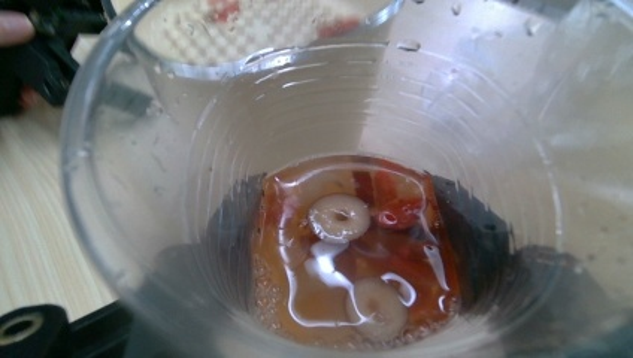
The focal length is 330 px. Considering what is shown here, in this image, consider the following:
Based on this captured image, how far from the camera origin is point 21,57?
238 mm

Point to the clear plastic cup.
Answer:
[151,246]

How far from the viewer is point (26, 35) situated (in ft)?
0.765

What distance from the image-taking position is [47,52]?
0.243 m

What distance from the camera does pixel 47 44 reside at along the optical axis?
246 mm

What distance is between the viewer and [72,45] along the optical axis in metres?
0.268
